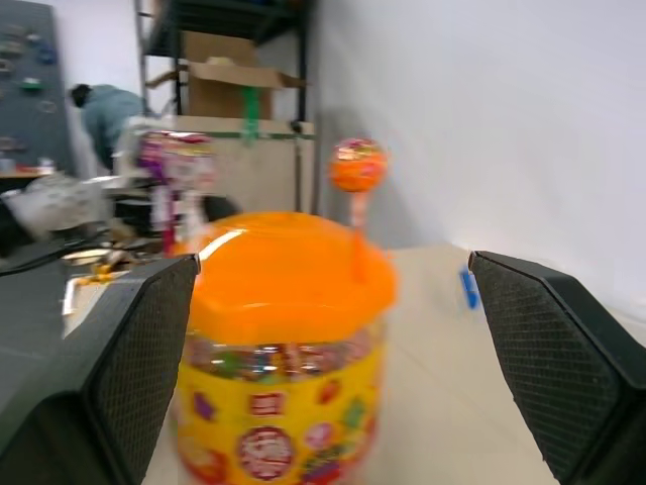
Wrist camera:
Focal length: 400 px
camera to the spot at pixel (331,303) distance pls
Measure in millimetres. 191
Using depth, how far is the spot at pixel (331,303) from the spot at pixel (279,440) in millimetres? 80
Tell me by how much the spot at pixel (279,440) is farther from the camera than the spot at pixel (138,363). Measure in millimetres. 139
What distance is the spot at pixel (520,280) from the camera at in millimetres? 79
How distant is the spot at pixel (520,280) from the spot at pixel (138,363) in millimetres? 73
